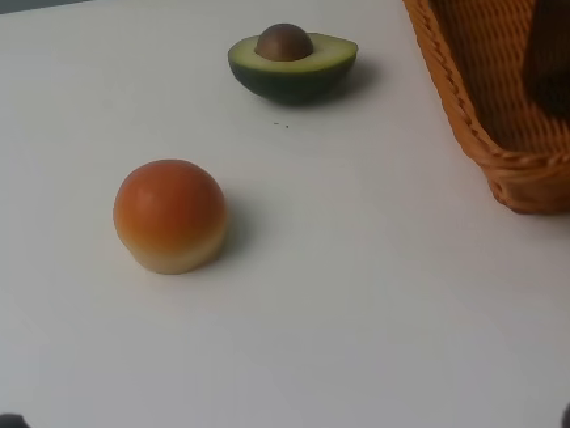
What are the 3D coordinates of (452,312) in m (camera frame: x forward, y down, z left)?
(0.445, 0.055, -0.094)

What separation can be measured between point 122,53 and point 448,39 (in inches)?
9.47

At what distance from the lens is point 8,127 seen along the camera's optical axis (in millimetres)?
557

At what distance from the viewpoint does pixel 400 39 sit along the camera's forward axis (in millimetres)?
602

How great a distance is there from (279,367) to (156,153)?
185mm

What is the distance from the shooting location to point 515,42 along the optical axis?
561 mm

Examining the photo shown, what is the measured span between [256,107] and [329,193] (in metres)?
0.095

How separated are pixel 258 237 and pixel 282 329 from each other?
6.8 cm

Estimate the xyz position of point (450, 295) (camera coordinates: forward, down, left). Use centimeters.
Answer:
(45.2, 4.6, -9.4)

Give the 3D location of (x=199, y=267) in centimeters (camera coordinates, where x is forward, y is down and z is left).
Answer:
(47.1, 3.2, 5.1)

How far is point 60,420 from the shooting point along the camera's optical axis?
41.0 cm

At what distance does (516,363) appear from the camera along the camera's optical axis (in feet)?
1.384

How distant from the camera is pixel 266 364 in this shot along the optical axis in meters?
0.427

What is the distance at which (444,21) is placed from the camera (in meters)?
0.581

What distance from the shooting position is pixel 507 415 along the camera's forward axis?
403mm

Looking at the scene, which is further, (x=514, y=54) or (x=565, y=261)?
(x=514, y=54)

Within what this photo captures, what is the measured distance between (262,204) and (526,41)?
221 mm

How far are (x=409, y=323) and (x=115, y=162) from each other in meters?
0.224

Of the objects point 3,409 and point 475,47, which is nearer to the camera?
point 3,409

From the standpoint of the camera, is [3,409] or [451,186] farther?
[451,186]

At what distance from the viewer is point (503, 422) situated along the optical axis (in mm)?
401
